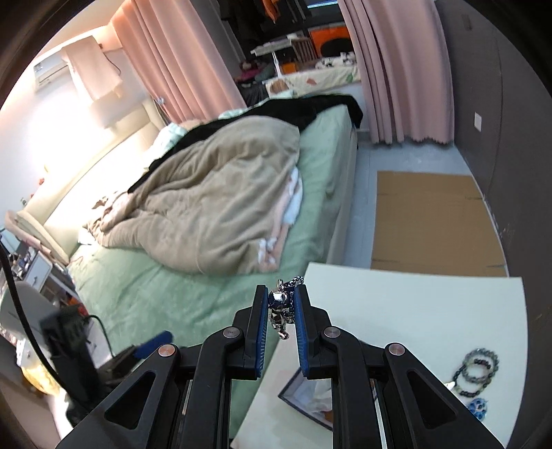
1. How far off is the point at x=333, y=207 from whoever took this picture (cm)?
64.3 cm
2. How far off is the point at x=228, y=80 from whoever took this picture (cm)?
138.3 cm
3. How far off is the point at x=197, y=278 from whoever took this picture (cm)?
46.5 cm
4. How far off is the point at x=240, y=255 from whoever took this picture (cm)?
42.2 cm
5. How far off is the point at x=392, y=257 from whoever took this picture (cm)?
81.1 cm
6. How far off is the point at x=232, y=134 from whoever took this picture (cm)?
62.2 cm
